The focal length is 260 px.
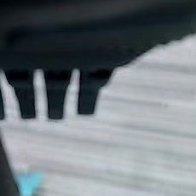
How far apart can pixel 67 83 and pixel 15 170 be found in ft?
1.749

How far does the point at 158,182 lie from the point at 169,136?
0.115m

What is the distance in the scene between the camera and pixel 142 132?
2.114 feet

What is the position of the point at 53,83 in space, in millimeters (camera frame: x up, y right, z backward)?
(6, -20, -112)

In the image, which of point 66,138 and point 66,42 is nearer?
point 66,42

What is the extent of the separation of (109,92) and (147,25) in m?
0.637

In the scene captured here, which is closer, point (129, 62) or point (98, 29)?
point (98, 29)

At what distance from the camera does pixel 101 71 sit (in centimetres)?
10.8

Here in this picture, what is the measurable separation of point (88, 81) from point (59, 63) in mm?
48

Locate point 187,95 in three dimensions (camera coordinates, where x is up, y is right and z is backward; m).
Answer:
(0.005, 0.218, -0.699)

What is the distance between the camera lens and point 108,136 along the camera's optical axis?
25.05 inches

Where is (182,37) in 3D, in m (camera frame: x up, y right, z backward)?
(0.014, 0.019, -0.066)

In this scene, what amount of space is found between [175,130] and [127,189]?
0.187 metres

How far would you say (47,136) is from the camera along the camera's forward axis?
629 millimetres

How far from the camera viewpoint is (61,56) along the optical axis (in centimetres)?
6.4

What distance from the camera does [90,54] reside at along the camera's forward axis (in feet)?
0.216

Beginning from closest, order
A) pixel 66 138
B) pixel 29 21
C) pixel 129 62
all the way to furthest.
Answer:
pixel 29 21
pixel 129 62
pixel 66 138

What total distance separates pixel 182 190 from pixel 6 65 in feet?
1.946

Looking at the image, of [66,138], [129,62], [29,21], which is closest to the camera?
[29,21]

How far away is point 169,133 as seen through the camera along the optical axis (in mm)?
646

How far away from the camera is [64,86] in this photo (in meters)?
0.114

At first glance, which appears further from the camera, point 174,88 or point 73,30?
point 174,88

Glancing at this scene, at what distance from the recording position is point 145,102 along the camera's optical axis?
2.245ft
